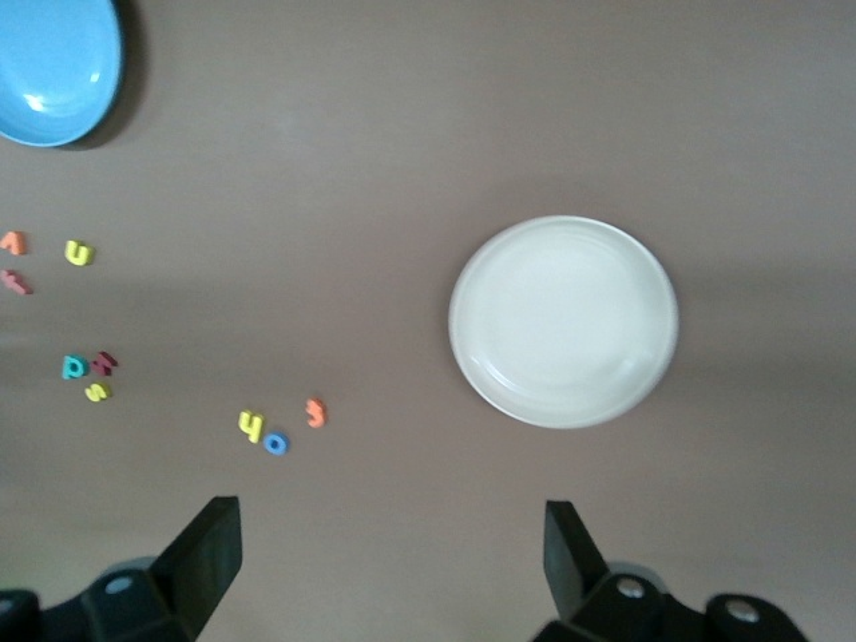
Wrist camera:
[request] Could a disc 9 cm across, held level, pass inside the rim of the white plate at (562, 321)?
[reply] yep
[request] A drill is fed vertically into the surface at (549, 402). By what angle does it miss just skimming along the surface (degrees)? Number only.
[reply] 70
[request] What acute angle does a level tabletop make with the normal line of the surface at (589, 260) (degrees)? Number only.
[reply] 78
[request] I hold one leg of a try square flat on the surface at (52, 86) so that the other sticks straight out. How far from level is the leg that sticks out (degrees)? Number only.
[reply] 90
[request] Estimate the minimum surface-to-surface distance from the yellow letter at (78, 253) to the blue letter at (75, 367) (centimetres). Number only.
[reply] 11
